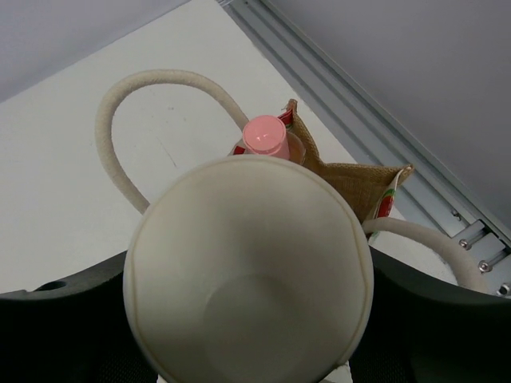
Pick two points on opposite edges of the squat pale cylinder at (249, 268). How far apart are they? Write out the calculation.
Physical span ≈ 6.5 cm
Opposite edges: (124, 268), (372, 268)
Span in pixels = 372 - 124 = 248 px
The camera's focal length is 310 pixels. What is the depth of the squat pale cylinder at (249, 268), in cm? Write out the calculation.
Depth = focal length × physical span / span in pixels = 310 × 6.5 / 248 = 8.1 cm
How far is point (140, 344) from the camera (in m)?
0.079
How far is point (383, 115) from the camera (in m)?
0.467
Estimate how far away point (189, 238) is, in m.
0.083
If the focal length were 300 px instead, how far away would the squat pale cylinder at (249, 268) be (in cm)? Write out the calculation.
Depth = focal length × physical span / span in pixels = 300 × 6.5 / 248 = 7.9 cm
